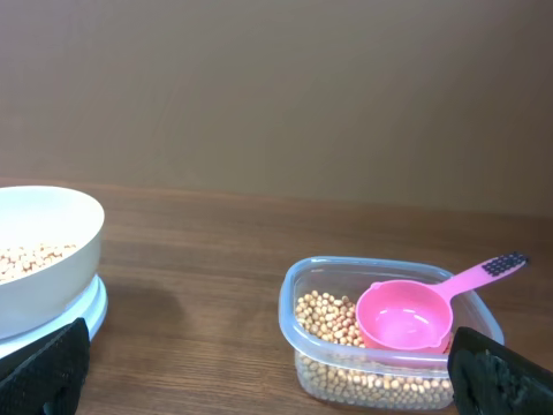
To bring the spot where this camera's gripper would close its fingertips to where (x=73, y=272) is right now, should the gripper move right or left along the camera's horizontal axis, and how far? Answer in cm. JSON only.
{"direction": "left", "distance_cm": 15.4}

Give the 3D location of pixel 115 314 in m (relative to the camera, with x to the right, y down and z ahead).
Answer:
(-0.158, 0.105, 0.362)

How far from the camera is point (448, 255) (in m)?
0.506

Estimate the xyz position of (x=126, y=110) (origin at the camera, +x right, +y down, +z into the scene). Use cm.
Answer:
(-23.9, -15.5, 58.7)

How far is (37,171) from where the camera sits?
25.12 inches

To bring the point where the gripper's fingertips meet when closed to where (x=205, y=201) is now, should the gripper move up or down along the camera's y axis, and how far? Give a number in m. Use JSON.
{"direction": "up", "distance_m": 0.045}

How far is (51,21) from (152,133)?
20.9 cm

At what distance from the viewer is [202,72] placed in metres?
0.559

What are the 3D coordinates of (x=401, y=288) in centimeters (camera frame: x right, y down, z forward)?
(10.9, 7.1, 32.8)

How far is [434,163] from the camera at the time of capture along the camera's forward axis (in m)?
0.609

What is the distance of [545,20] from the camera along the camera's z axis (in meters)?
0.515

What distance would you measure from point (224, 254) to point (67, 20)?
412 millimetres

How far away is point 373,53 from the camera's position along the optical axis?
1.773 feet

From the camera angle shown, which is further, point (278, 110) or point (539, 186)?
point (539, 186)

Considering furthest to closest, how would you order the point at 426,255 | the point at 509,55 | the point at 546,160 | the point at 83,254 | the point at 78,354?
1. the point at 546,160
2. the point at 509,55
3. the point at 426,255
4. the point at 83,254
5. the point at 78,354

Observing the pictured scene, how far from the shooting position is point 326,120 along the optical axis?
585mm

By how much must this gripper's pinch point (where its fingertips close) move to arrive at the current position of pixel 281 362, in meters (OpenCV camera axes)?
(0.006, 0.100, 0.230)

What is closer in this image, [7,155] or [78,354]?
[78,354]

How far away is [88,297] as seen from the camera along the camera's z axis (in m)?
0.324

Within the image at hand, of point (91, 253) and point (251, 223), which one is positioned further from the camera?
point (251, 223)

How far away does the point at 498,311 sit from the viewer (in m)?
0.406

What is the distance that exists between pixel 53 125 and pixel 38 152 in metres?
0.061

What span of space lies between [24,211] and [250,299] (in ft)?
0.803

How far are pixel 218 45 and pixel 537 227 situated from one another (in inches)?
22.65

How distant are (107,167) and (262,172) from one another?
10.39 inches

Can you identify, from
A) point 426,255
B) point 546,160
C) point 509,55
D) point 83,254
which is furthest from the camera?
point 546,160

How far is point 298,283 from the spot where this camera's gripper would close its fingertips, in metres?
0.229
